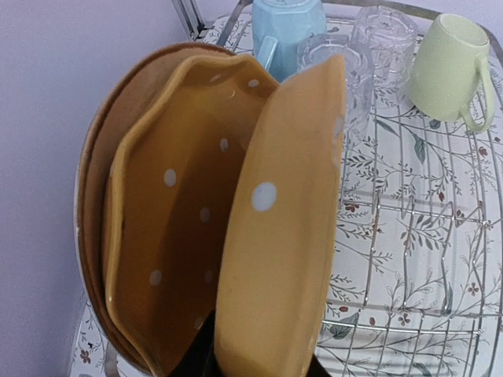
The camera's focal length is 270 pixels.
### Reading the photo right to left like a line of Arabic text, do you come to the tan plate at <99, 157> after or before the photo's centre? Format: JSON
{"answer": "after"}

### With the gripper at the image centre, which of its sides is less likely to bump the tan plate at <99, 157>, left or right? Format: JSON
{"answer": "right"}

